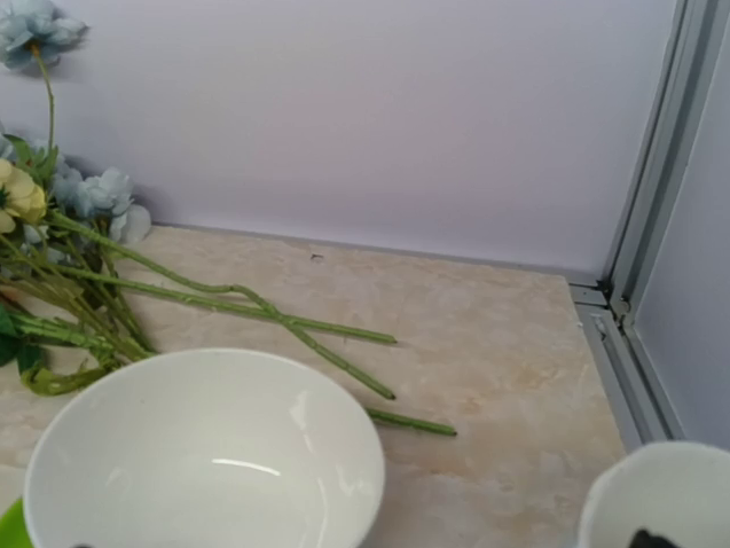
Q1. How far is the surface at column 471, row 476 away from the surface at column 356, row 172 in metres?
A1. 0.274

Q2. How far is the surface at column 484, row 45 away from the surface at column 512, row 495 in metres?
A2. 0.315

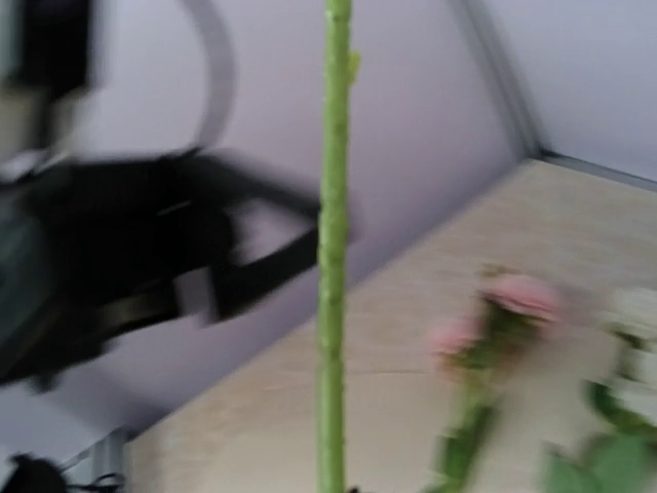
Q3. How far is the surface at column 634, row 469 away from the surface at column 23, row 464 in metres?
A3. 0.506

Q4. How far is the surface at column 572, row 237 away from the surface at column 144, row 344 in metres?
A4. 0.549

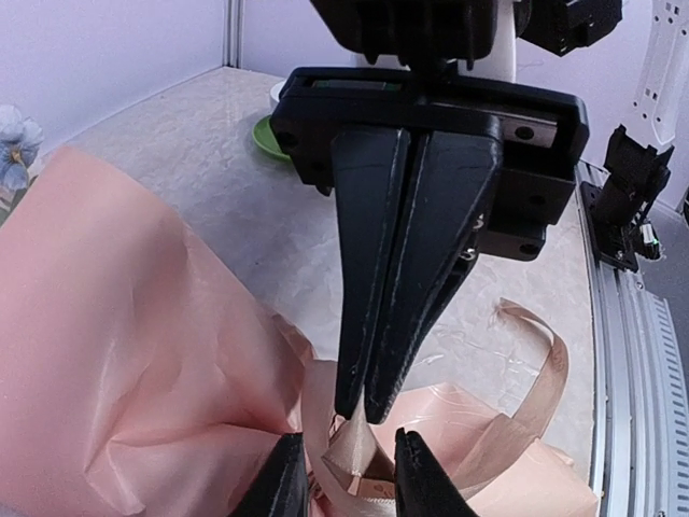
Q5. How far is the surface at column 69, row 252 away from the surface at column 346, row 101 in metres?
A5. 0.140

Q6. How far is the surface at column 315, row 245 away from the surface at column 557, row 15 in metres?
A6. 0.266

